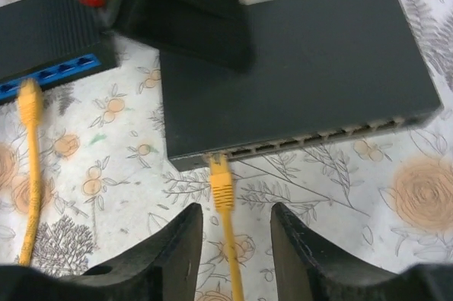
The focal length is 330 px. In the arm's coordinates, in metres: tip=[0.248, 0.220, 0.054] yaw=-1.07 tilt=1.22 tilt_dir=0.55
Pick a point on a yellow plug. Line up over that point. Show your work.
Yellow plug: pixel (219, 182)
Spot straight below the gripper: (248, 228)
Offset right in the picture ≈ -0.014 m
Offset up in the picture ≈ 0.024 m
Picture right, in the arm's axes = (cos(yaw), sin(yaw)) = (cos(-1.07), sin(-1.07)) = (0.480, -0.877)
Picture up, in the arm's axes = (-sin(yaw), cos(yaw)) = (0.877, 0.480)
Move = offset right * picture right + offset up * picture up = -0.014 * (0.480, -0.877) + 0.024 * (0.877, 0.480) = (0.014, 0.024) m
New position = tip + move = (0.248, 0.220) + (0.014, 0.024) = (0.262, 0.244) m
Length of the move = sqrt(0.014^2 + 0.024^2) = 0.028 m
Lined up already (within 0.02 m)? 0.028 >= 0.02, so no
